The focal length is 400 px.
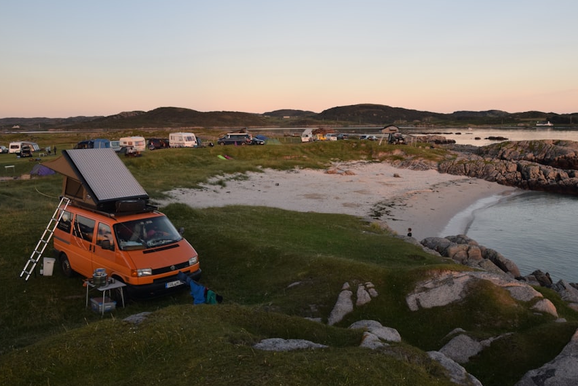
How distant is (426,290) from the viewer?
13.4m

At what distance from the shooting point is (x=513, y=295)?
12.8 m

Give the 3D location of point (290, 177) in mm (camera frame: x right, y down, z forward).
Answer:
(178, -1961, 51014)

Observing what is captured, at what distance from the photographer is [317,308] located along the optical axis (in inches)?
519

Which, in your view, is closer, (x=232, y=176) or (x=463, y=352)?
(x=463, y=352)

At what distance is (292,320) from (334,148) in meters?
67.1

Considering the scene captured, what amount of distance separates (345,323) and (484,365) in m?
4.05

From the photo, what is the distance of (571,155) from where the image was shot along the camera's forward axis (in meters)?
74.6

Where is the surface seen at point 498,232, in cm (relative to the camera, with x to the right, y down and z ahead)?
(1766, 329, 3309)

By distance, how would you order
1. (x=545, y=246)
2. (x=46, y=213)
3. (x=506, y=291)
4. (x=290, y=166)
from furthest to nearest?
(x=290, y=166), (x=545, y=246), (x=46, y=213), (x=506, y=291)

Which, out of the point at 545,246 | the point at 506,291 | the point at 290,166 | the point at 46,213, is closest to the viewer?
the point at 506,291

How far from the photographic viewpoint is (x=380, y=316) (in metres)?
12.8

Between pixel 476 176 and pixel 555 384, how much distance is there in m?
58.6

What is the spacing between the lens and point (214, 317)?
10074 mm

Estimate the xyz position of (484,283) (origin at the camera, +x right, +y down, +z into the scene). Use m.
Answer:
(6.44, 2.98, 13.02)

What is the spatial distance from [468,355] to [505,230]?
2738cm

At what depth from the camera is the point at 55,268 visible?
15897 mm

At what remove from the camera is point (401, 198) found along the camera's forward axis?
42321 mm

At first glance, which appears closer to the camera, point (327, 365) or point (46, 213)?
point (327, 365)

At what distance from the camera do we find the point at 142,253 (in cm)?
1339

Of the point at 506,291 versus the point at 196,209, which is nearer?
the point at 506,291

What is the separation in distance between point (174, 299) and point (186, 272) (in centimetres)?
94

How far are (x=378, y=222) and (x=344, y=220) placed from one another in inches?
94.3
